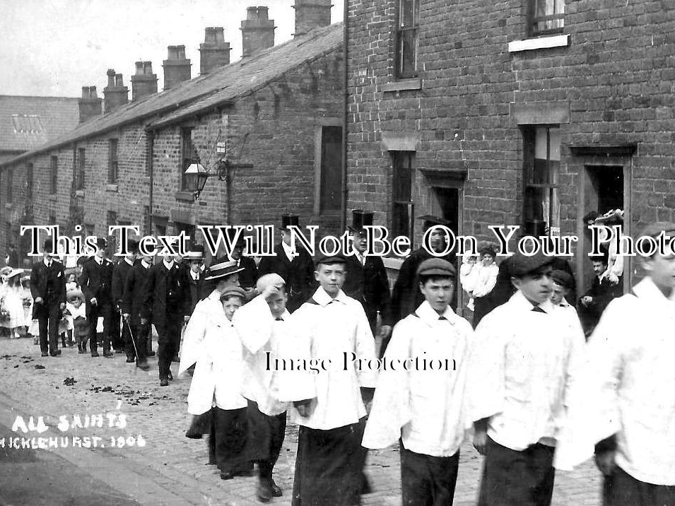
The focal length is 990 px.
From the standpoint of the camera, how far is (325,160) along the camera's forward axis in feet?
59.7

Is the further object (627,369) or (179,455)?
(179,455)

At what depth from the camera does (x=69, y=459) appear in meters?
8.14

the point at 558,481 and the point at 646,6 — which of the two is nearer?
the point at 558,481

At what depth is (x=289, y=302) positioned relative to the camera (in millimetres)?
12011

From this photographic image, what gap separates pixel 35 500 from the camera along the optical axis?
22.4 ft

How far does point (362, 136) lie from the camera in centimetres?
1482

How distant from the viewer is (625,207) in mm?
10063

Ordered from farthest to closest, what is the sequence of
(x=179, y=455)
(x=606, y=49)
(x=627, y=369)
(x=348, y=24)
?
(x=348, y=24) → (x=606, y=49) → (x=179, y=455) → (x=627, y=369)

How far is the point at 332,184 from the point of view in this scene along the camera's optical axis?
18332mm

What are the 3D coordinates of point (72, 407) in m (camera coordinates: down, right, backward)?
(1.63, -2.80, -10.52)

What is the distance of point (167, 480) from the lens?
7.46m

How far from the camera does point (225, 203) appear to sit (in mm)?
17550

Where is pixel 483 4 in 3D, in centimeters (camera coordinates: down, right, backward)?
(-303, 178, -1206)

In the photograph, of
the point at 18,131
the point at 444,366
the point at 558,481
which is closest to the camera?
the point at 444,366

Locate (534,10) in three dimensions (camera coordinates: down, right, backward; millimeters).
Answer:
(-2784, 2268, -11378)

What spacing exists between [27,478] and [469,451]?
11.4ft

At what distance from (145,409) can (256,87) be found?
855cm

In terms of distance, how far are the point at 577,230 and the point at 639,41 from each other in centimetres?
213

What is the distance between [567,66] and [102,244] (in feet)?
26.1

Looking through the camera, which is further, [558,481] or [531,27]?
[531,27]

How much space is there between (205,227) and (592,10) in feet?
28.0

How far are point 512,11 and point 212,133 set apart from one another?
7.63 m
